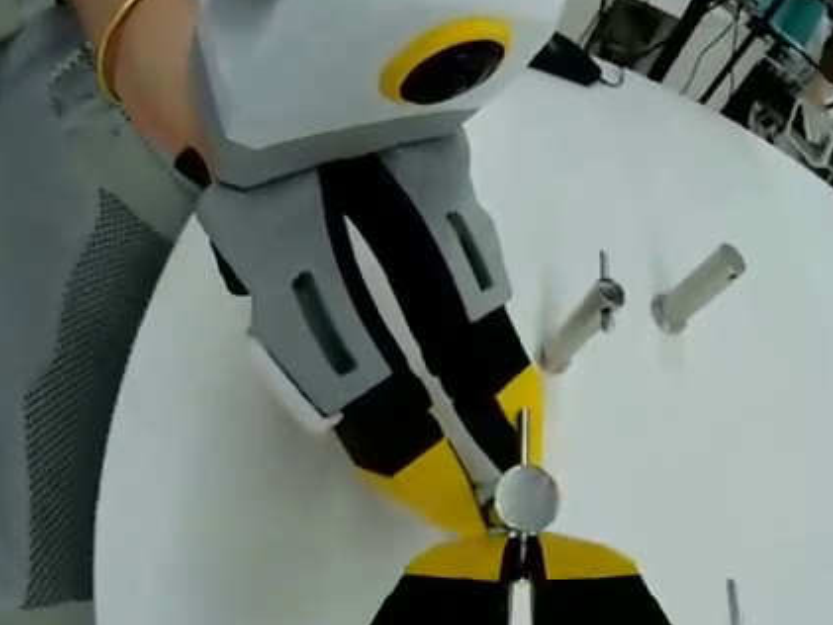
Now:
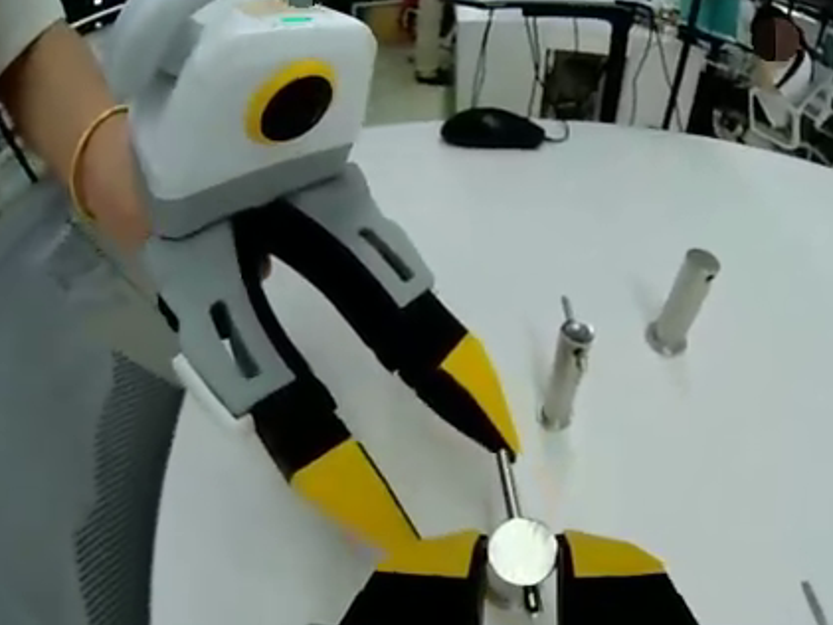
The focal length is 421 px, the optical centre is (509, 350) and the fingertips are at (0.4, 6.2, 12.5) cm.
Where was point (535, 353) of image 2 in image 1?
[546, 284]
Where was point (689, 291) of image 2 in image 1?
[709, 281]
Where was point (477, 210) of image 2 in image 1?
[523, 131]
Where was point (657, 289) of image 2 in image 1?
[674, 264]
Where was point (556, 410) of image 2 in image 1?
[557, 354]
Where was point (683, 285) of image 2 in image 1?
[705, 272]
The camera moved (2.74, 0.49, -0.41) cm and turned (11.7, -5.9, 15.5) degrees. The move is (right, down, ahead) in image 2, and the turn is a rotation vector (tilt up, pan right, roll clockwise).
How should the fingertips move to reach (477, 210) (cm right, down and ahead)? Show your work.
Match in image 1: (523, 131)
Lens distortion: too large to triangulate
Depth by eye ≈ 32.4 cm
Right of the camera ≈ -2.5 cm
Down from the camera ≈ -11.3 cm
Offset = (right, down, depth) - fingertips = (-2.5, -11.3, 32.4) - (0.4, 6.2, 12.5) = (-2.9, -17.5, 19.9) cm
Between the fingers? no
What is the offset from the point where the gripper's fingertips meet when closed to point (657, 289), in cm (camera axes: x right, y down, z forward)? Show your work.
Match in image 1: (674, 264)
Lens distortion: small
With the camera's turn undone = (674, 264) rotated by (-11.7, 5.9, -15.5) degrees = (701, 301)
Disparity in x = 701 - 657 = 44 px
Pixels from centre = 701 - 509 = 192 px
Depth = (focal length × move right - pixels from centre × move ahead) / disparity = (421 × 2.74 - 192 × (-0.41)) / 44 = (1153.54 - (-78.72)) / 44 = 1232.26 / 44 = 28.0 cm
Right of the camera ≈ 10.4 cm
Down from the camera ≈ -4.3 cm
Offset = (right, down, depth) - fingertips = (10.4, -4.3, 28.0) - (0.4, 6.2, 12.5) = (10.0, -10.5, 15.5) cm
Between the fingers? no
